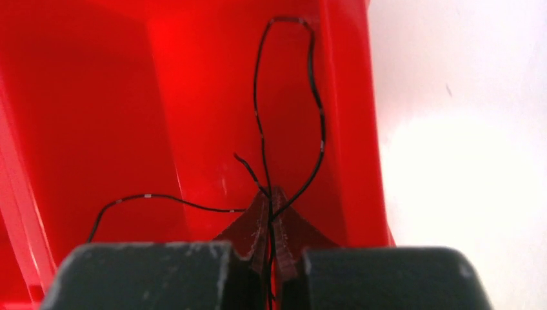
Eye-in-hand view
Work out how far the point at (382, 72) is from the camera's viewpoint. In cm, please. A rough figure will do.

approx. 13 centimetres

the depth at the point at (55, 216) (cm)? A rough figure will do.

approx. 12 centimetres

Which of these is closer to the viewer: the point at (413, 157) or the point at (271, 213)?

the point at (271, 213)

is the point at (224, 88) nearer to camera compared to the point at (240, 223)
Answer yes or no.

no

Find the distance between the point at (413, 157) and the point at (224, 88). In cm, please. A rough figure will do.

approx. 10 centimetres

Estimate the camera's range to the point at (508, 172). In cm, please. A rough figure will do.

approx. 12 centimetres

